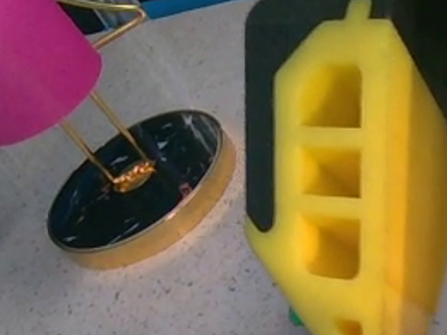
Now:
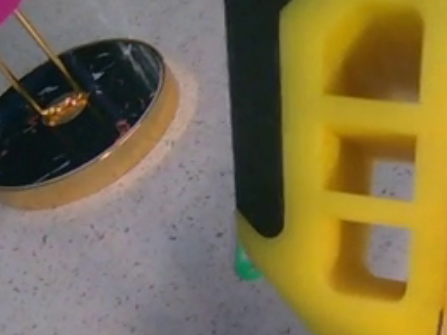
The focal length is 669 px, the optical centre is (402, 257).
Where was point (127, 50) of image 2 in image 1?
[189, 120]
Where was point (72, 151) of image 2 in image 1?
[141, 214]
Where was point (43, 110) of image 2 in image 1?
[115, 178]
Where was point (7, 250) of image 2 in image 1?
[84, 307]
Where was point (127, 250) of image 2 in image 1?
[191, 302]
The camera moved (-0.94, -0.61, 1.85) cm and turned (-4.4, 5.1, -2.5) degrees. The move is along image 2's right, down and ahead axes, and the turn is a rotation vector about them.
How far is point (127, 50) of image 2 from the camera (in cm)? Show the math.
In image 1: (189, 120)
Lens distortion: small
Without the rotation = (189, 120) rotated by (4.4, -5.1, 2.5) degrees = (124, 49)
Disparity in x = 124 − 127 = -3 px, too small to triangulate
Depth by eye ≈ 49.7 cm
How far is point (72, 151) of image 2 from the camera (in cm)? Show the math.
In image 1: (141, 214)
Lens distortion: small
Without the rotation = (141, 214) rotated by (4.4, -5.1, 2.5) degrees = (70, 146)
Disparity in y = 146 − 151 = -5 px, too small to triangulate
Depth by eye ≈ 44.0 cm
